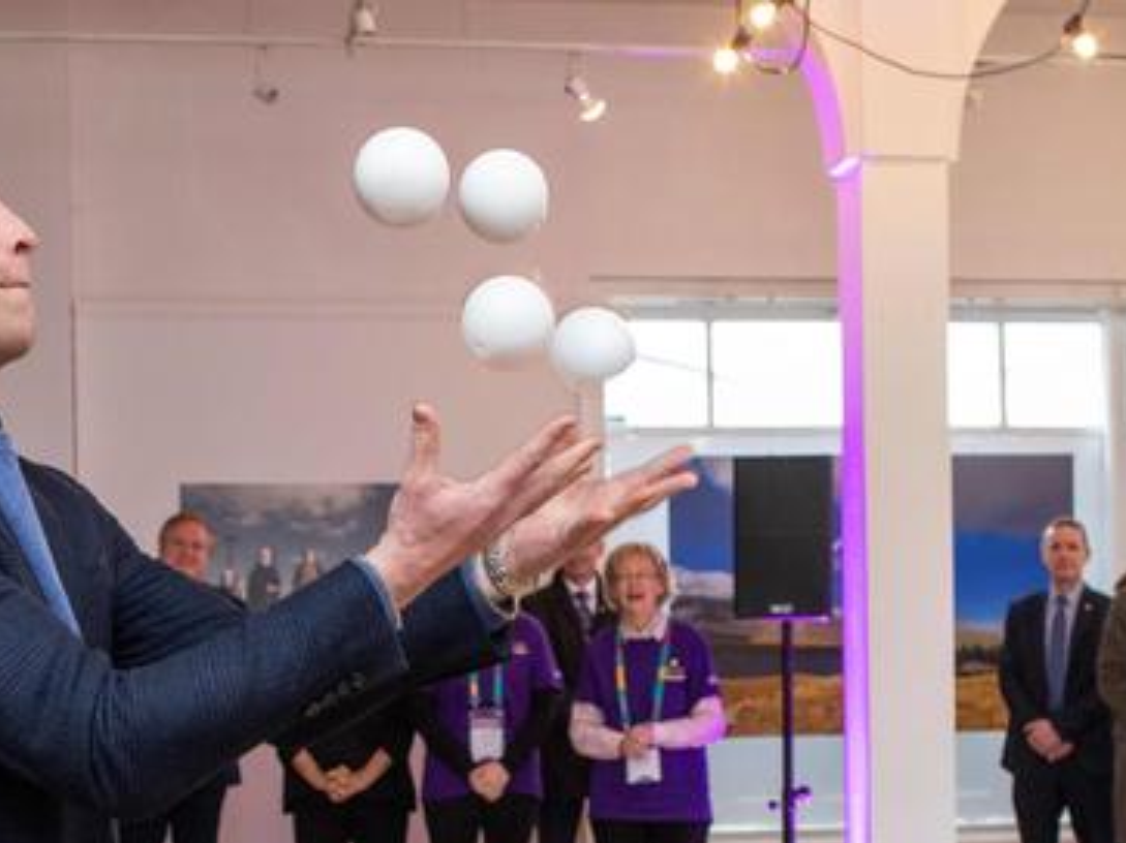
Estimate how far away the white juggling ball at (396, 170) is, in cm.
349.6
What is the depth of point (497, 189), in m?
3.428
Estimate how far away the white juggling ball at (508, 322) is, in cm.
302.7
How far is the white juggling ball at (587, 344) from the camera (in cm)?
322.3
